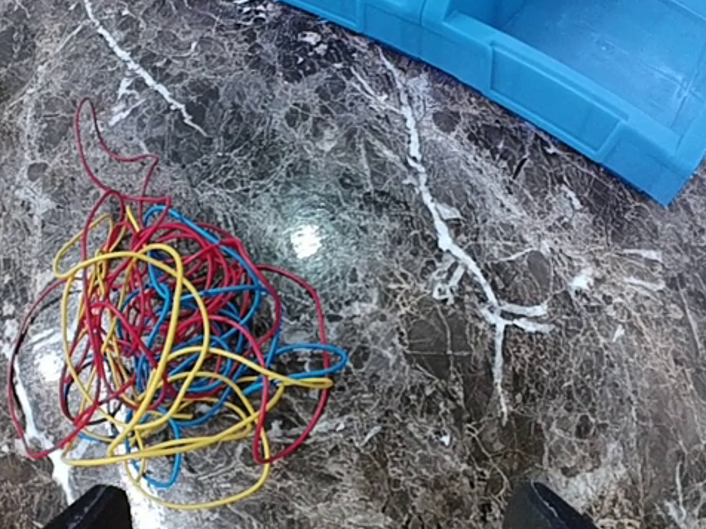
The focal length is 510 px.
Measured from the camera, pixel (34,440) is 20.9 cm away.
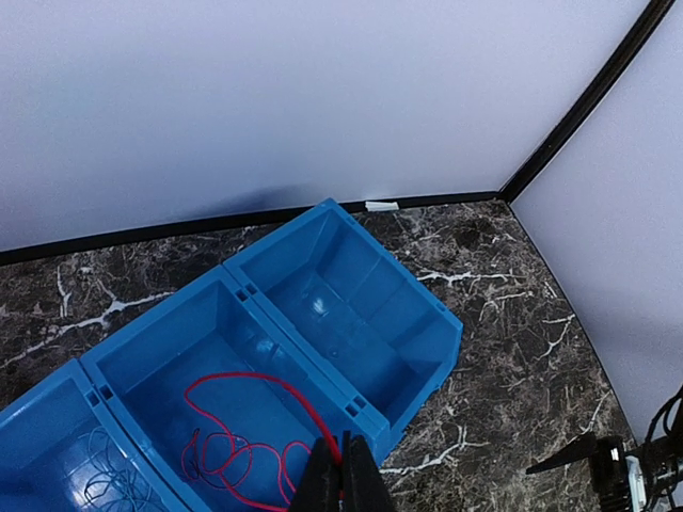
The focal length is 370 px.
Measured from the camera, pixel (413,473) is 36.9 cm away.
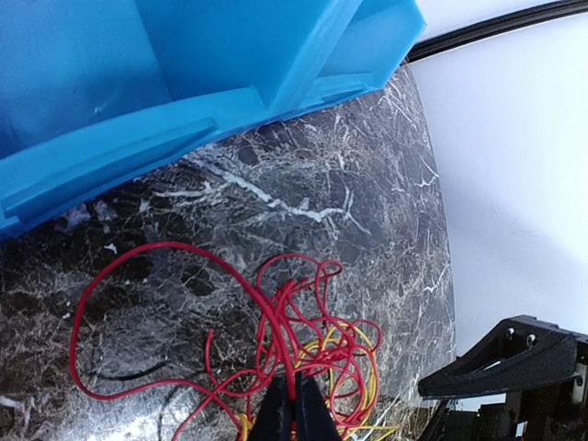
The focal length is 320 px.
Measured from the camera, pixel (127,138) is 7.9 cm away.
